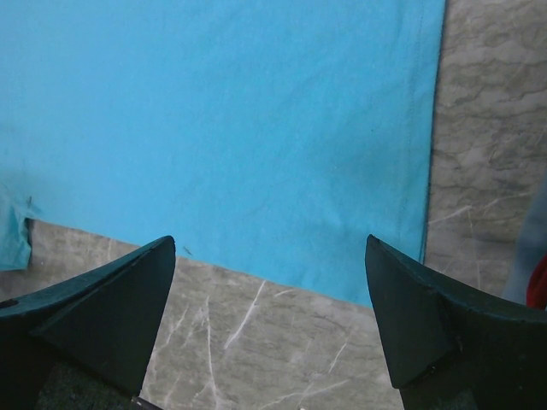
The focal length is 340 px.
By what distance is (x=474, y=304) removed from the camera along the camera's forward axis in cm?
7.4

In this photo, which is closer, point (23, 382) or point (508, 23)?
point (23, 382)

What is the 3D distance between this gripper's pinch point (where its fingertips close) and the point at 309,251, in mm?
99

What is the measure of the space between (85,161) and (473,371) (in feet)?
1.135

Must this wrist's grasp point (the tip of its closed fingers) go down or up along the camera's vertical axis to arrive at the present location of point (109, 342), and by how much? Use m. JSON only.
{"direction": "down", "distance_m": 0.021}

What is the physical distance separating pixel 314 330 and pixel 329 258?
6.1cm

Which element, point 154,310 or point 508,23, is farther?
point 508,23

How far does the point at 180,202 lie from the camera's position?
281mm

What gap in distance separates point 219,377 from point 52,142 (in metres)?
0.280

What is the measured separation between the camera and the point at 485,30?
6.98 inches

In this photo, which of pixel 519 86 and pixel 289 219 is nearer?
pixel 519 86

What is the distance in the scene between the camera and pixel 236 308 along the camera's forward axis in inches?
11.03

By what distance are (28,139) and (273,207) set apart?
0.284m

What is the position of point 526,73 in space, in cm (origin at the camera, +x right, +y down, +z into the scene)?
(12.9, -6.8, 17.4)

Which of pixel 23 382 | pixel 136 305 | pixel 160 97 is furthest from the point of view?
pixel 160 97

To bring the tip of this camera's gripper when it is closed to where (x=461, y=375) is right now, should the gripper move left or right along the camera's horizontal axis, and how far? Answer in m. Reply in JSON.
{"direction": "right", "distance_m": 0.043}

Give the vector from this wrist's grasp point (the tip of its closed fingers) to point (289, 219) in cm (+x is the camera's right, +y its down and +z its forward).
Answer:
(1.2, -0.6, 9.6)

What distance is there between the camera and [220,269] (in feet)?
0.914

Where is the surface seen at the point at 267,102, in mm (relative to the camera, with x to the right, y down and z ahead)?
(-9, -70, 234)

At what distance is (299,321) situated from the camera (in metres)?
0.258

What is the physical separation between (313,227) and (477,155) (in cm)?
11.1

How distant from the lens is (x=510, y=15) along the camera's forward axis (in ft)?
0.564

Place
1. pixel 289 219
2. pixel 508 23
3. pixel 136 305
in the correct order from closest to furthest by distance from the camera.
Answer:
pixel 136 305, pixel 508 23, pixel 289 219

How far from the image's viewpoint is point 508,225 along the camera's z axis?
19.0 cm

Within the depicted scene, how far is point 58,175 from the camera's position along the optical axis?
0.339 meters

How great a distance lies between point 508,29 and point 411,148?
0.248ft

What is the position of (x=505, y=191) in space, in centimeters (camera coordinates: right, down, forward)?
(12.7, -0.6, 18.8)
